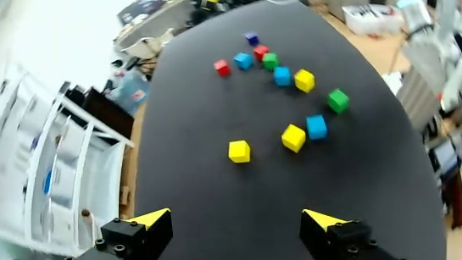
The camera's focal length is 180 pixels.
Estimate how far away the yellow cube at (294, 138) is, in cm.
31.7
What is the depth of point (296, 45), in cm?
42.7
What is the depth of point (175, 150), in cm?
41.8
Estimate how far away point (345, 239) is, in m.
0.067
